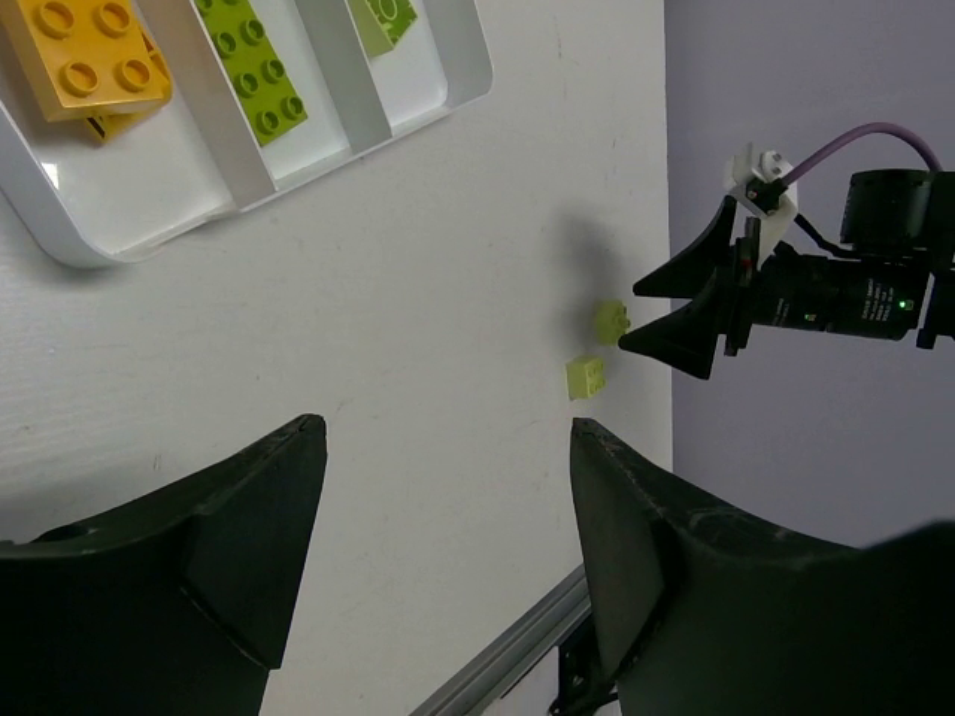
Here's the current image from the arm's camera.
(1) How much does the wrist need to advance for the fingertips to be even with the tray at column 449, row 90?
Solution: I'd say 0.290 meters.
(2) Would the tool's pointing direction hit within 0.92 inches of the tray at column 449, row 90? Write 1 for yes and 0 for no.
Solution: 0
